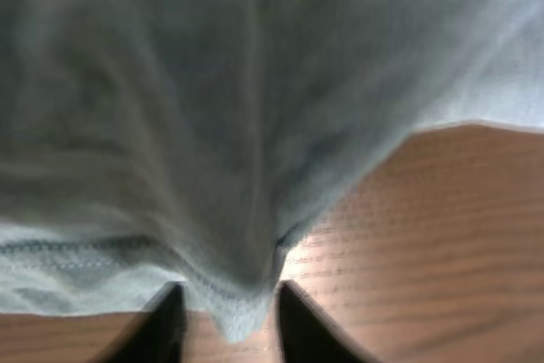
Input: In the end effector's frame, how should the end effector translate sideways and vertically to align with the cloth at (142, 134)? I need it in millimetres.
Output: Go 22 millimetres to the left and 47 millimetres up.
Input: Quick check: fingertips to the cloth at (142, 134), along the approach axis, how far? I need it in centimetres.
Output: The cloth at (142, 134): 0.9 centimetres.
